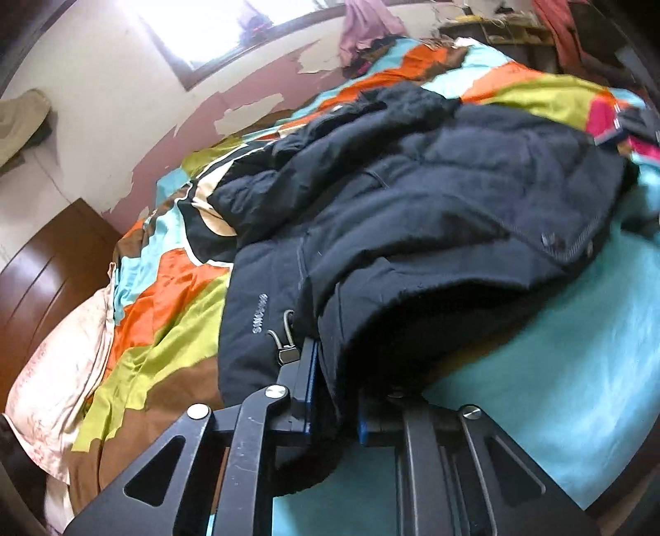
Input: Compute the depth of the surface at [185, 119] in camera coordinates.
Output: Approximately 0.944 m.
Input: Compute the depth of the surface at [152, 158] in camera coordinates.
Output: Approximately 0.988 m.
Input: Compute the depth of the surface at [207, 182] in camera coordinates.
Output: Approximately 0.572 m.
Input: Compute the depth of the surface at [188, 161] in camera coordinates.
Output: Approximately 0.928 m.
Input: Compute the depth of the surface at [403, 107] in camera coordinates.
Output: Approximately 0.367 m.
Input: Compute the depth of the surface at [353, 261] in camera coordinates.
Output: Approximately 0.100 m.
Input: How far is the surface at [403, 107] located from the surface at [185, 191]?
Output: About 0.637 m.
